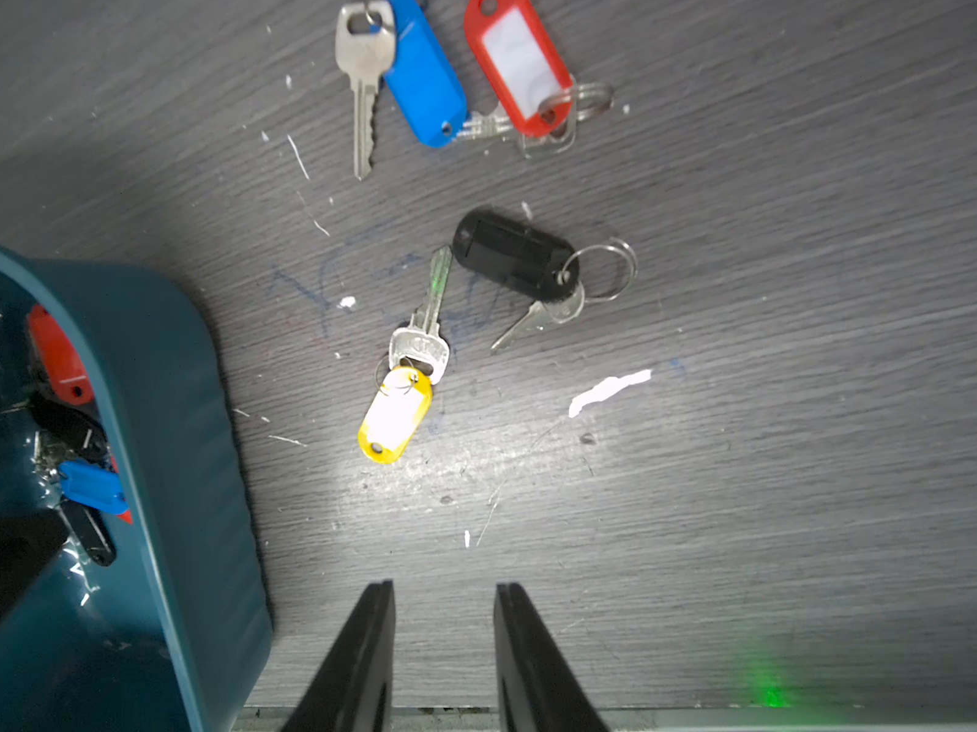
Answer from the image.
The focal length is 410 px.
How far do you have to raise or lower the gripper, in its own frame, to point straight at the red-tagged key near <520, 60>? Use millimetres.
Up: 112 millimetres.
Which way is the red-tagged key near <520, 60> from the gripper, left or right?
Right.
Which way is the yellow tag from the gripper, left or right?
Left.
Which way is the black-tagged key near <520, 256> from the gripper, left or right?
Right.
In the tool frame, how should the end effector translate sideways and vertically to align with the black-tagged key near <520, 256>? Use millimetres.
Right: 22 millimetres and up: 54 millimetres.
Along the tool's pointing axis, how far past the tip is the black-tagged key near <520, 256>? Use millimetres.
89 millimetres.
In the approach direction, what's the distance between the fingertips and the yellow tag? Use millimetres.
91 millimetres.
